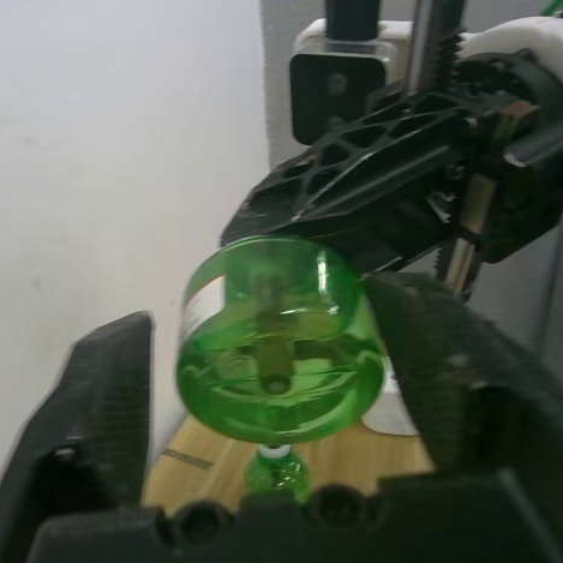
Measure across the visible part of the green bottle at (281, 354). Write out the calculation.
True size ≈ 4.8 cm
Endpoints: (272, 445), (294, 238)
Size in pixels = sqrt((294 - 272)^2 + (445 - 238)^2) = 208 px
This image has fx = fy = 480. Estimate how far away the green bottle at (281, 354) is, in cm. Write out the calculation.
Distance from the camera = focal length * true size / size in pixels = 480 * 4.8 / 208 = 11.1 cm
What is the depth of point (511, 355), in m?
0.071
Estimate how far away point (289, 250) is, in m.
0.105
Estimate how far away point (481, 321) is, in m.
0.079
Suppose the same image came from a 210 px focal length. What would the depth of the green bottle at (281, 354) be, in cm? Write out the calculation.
Distance from the camera = focal length * true size / size in pixels = 210 * 4.8 / 208 = 4.8 cm
